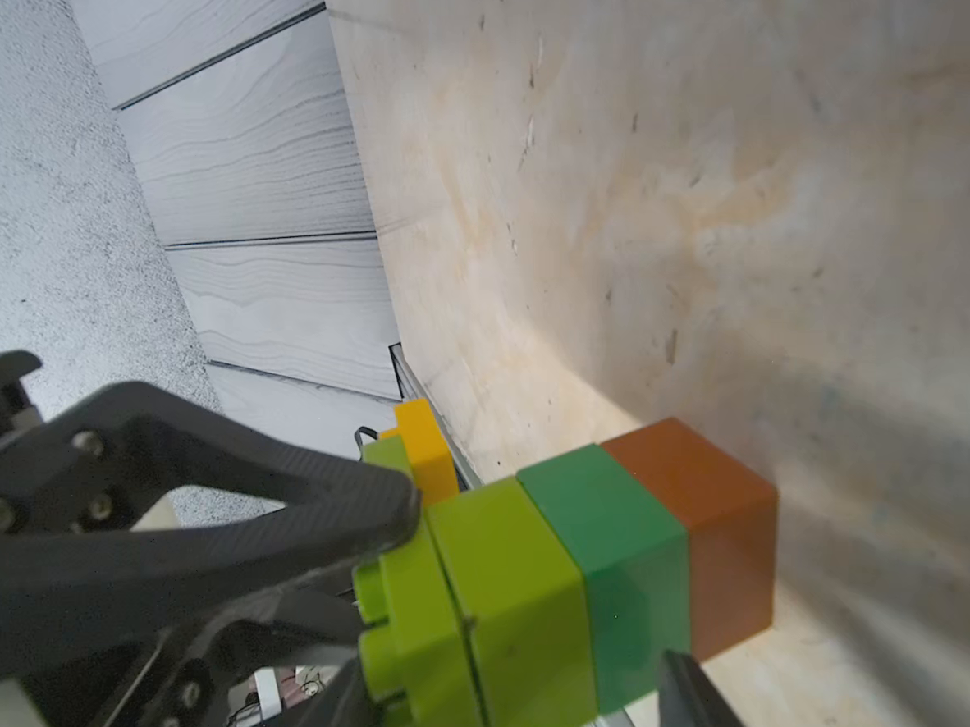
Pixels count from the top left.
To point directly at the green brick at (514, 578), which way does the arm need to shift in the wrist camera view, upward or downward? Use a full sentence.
To point right at the green brick at (514, 578), the image-frame shift for the gripper is up.
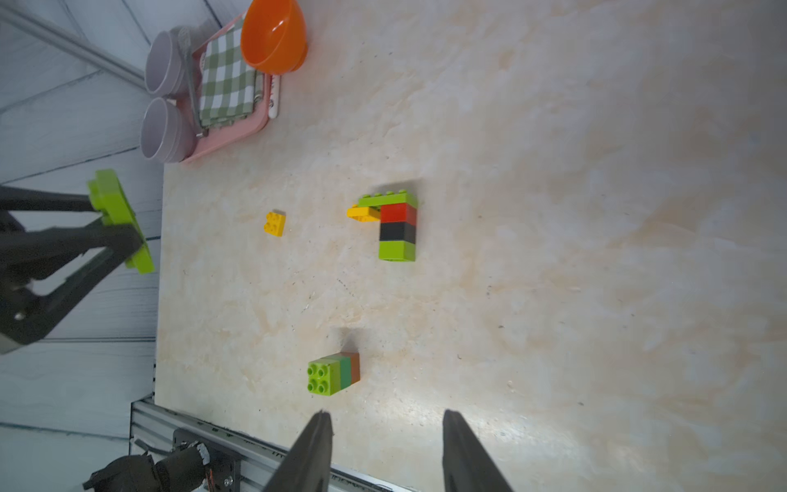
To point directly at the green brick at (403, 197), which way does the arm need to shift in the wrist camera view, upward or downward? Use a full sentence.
To point right at the green brick at (403, 197), the image-frame shift for the gripper is up.
